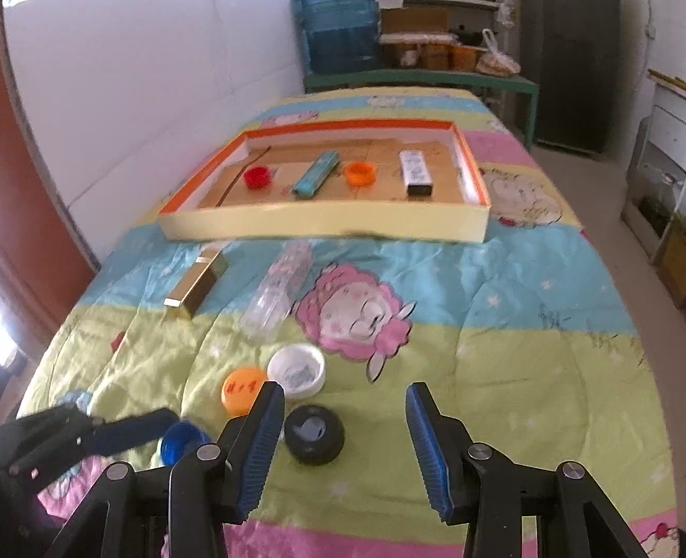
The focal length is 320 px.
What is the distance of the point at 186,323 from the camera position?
0.214 meters

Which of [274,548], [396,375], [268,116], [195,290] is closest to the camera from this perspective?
[274,548]

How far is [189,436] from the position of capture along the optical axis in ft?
0.465

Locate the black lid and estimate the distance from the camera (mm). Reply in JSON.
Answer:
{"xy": [314, 434], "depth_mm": 138}

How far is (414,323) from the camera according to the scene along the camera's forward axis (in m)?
0.192

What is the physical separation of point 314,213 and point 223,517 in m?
0.219

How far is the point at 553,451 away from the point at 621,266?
4.107ft

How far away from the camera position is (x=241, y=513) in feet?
0.190

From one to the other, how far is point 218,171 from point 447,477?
0.407 meters

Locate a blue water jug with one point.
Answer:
[338, 21]

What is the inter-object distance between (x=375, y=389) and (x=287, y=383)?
47mm

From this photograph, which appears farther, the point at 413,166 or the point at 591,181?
the point at 591,181

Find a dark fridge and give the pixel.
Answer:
(570, 47)

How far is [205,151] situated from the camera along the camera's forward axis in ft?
1.631

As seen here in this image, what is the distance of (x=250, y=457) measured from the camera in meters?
0.075

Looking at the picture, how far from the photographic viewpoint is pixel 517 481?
2.27 inches

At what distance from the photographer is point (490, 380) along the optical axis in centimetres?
15.8

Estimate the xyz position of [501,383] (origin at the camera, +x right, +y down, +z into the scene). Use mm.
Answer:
(88, 56, 156)

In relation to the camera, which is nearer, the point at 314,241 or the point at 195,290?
the point at 195,290

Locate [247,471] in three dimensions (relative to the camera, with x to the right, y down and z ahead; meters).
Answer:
(-0.025, 0.050, 0.071)
